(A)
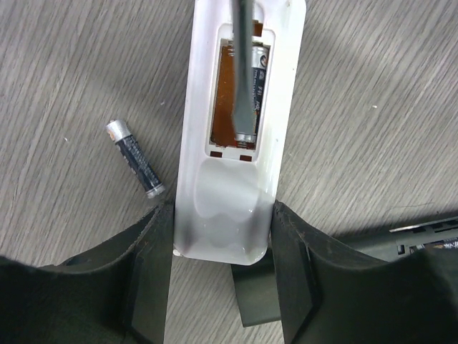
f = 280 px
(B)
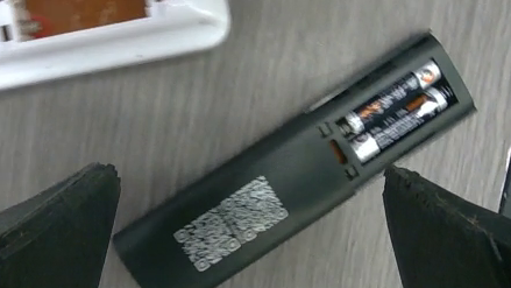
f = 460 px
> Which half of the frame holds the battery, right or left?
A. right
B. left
A
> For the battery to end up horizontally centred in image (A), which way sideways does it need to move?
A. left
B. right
B
